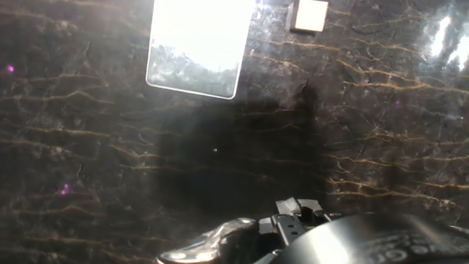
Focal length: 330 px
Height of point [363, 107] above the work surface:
0.0 centimetres
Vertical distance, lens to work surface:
40.2 centimetres
